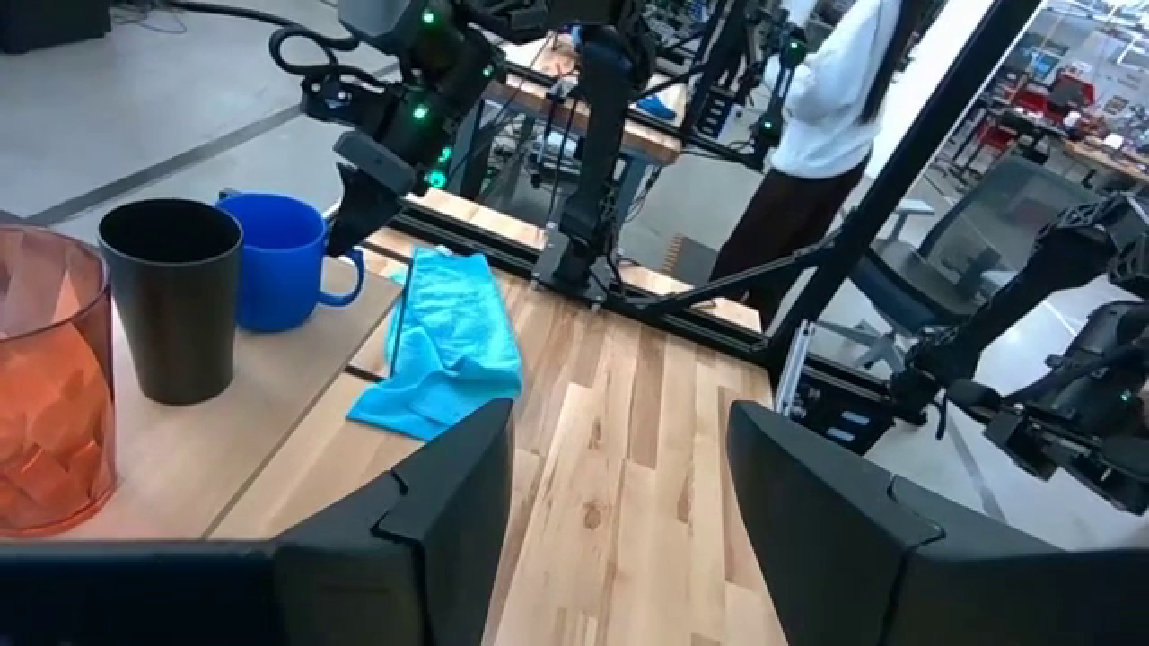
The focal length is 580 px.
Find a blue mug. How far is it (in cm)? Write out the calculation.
Pixel: (280, 221)
Edges: (284, 196), (306, 320)
Size in the image = √((306 − 284)² + (320 − 196)²) = 126 px
Actual size ≈ 10.8 cm
Distance = focal length × actual size / size in the image = 580 × 10.8 / 126 = 49.7 cm
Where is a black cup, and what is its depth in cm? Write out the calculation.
Pixel: (169, 239)
Edges: (170, 200), (170, 402)
Size in the image = 402 − 200 = 202 px
Actual size ≈ 14.1 cm
Distance = focal length × actual size / size in the image = 580 × 14.1 / 202 = 40.5 cm
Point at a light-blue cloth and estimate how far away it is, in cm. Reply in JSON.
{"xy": [460, 365], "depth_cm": 69.8}
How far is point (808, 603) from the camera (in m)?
0.08
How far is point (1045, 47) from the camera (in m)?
4.90
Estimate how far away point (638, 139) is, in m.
1.81
